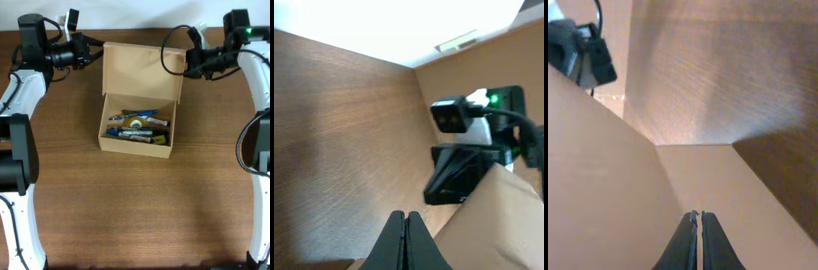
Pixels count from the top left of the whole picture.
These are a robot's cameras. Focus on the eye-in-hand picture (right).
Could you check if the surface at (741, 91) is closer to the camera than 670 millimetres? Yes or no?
Yes.

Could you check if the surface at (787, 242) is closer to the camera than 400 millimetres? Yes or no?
Yes.

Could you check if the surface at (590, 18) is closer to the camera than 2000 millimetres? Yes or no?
Yes.

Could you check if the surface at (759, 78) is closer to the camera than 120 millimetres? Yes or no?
No.

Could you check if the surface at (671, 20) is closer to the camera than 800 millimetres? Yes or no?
Yes.

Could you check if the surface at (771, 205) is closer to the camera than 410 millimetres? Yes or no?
Yes.

